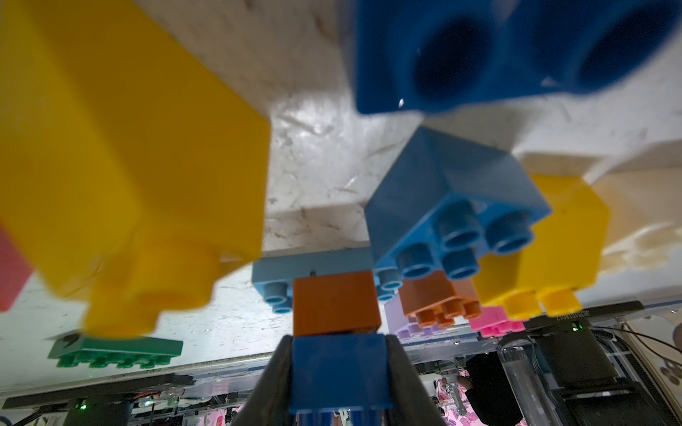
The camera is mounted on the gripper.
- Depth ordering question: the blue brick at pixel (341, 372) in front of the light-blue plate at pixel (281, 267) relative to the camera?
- Yes
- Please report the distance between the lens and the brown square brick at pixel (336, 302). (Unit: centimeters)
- About 8.9 cm.
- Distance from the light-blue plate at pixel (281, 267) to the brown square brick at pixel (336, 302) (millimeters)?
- I get 25 mm.
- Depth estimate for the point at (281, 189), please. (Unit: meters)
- The point at (281, 189) sits about 0.064 m away.
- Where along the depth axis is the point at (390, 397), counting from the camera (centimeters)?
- Depth: 7.1 cm.
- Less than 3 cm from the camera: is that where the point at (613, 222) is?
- No
